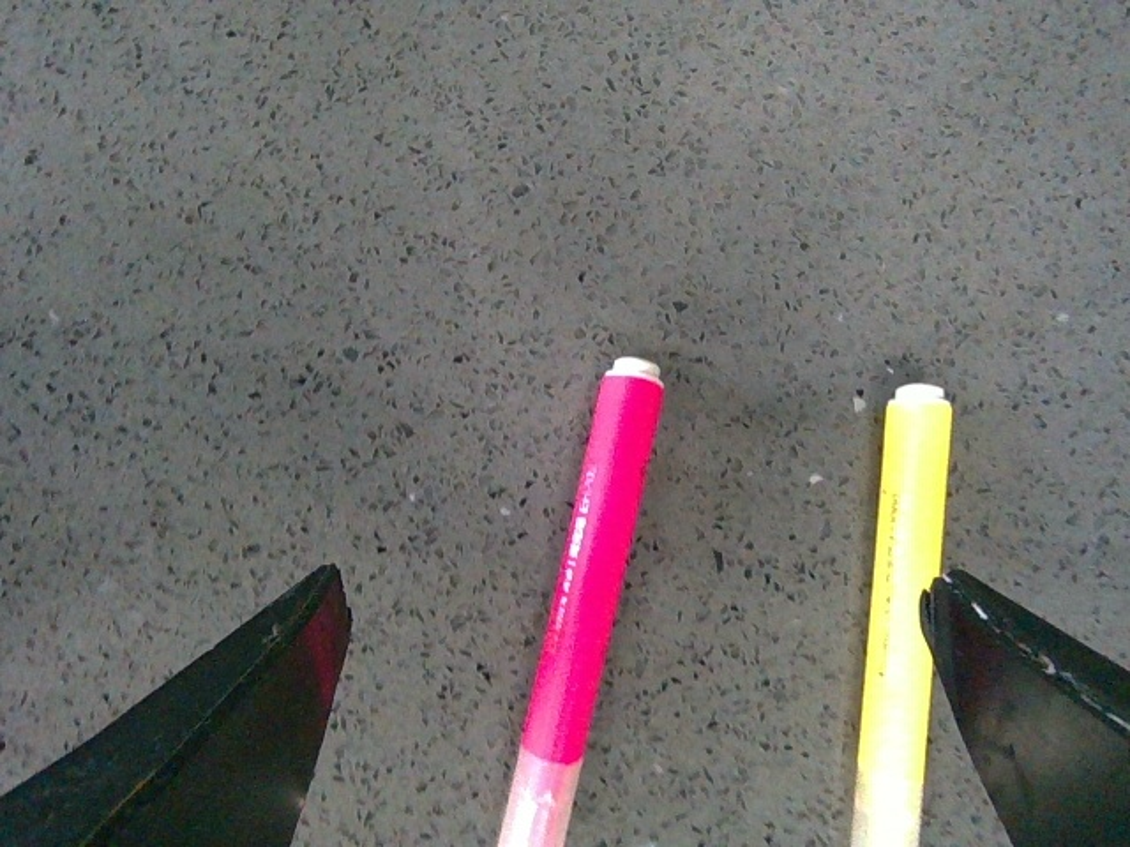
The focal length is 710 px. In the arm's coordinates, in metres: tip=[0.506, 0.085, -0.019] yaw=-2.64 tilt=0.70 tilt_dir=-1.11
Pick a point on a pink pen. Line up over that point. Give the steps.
Pink pen: pixel (599, 572)
Spot straight below the gripper: (587, 577)
Offset right in the picture ~ 0.003 m
Offset up in the picture ~ 0.001 m
Picture right, in the arm's axes = (cos(yaw), sin(yaw)) = (cos(-2.64), sin(-2.64)) = (-0.877, -0.481)
Picture up, in the arm's axes = (-sin(yaw), cos(yaw)) = (0.481, -0.877)
Move = offset right * picture right + offset up * picture up = 0.003 * (-0.877, -0.481) + 0.001 * (0.481, -0.877) = (-0.002, -0.002) m
Goal = tip + move = (0.506, 0.085) + (-0.002, -0.002) = (0.504, 0.083) m
Distance to move = sqrt((-0.002)**2 + (-0.002)**2) = 0.003 m
Lined up to begin with (within 0.02 m)? 0.003 < 0.02, so yes
